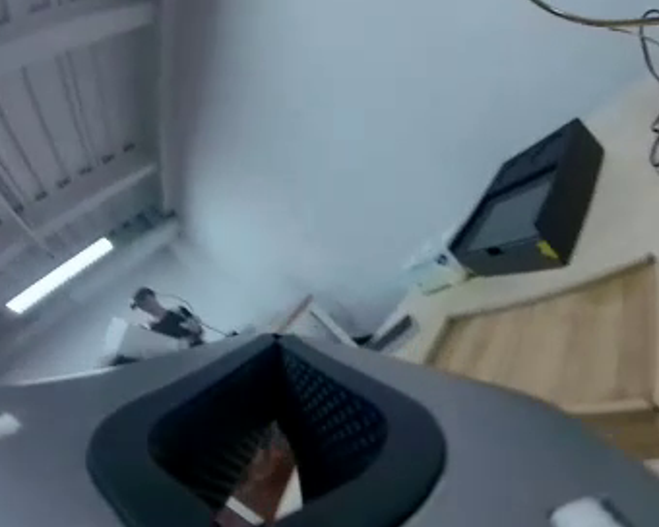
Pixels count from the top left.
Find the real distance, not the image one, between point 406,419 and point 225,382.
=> 4.8 cm
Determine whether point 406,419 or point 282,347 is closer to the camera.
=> Point 406,419
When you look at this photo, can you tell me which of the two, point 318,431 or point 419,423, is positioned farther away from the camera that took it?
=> Point 318,431
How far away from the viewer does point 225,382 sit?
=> 7.9 cm
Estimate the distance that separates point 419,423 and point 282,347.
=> 5.3 cm
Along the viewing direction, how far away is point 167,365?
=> 7.9 cm
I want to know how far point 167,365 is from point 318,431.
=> 5.1 cm
